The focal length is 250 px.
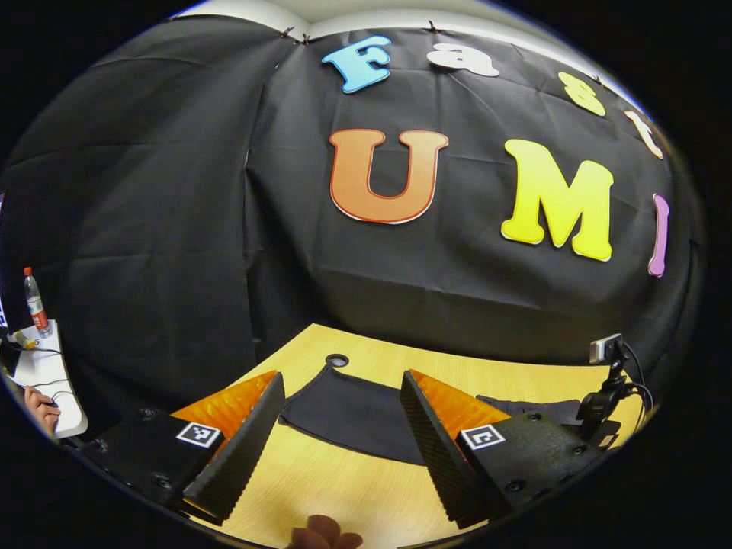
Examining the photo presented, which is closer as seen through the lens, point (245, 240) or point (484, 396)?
point (484, 396)

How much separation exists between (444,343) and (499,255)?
0.277m

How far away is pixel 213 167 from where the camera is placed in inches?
21.56

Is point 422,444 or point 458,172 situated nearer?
point 422,444

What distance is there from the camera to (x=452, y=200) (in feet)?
1.592

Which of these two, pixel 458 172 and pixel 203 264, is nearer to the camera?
pixel 458 172

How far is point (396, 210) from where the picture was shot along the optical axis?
1.726 feet

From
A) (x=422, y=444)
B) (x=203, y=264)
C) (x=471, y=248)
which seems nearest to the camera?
(x=422, y=444)

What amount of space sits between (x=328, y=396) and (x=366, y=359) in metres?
0.162

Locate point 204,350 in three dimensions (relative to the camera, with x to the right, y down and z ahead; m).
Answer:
(-0.539, 0.289, 0.652)

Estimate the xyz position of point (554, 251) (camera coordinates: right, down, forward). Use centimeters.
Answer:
(43.4, -6.3, 43.4)

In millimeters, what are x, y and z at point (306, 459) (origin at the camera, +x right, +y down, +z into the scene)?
(-73, 271, 221)

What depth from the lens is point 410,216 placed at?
52.1 cm

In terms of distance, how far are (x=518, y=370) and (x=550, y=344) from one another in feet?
0.377

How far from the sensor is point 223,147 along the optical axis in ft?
1.789

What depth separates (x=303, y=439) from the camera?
258 millimetres

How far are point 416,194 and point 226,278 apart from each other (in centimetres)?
62.2

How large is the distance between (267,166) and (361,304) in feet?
1.639

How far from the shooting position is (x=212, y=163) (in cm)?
54.1

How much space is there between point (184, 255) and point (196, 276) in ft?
0.272

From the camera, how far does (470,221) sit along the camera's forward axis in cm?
48.1

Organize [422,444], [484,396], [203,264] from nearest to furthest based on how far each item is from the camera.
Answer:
[422,444]
[484,396]
[203,264]

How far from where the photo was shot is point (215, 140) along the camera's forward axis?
1.709 ft
